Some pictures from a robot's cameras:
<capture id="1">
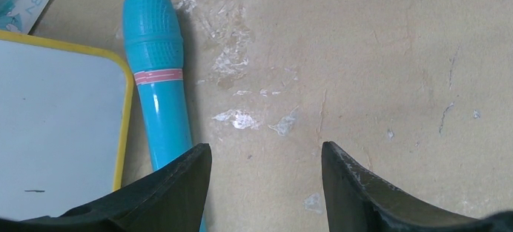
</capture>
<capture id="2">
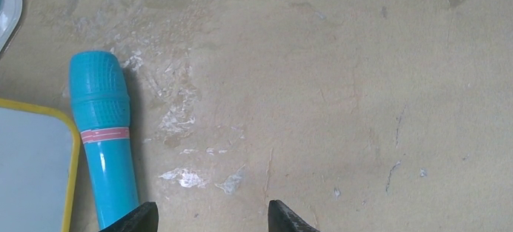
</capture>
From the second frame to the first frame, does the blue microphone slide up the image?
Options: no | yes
yes

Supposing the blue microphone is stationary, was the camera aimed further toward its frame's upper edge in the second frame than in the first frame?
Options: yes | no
yes

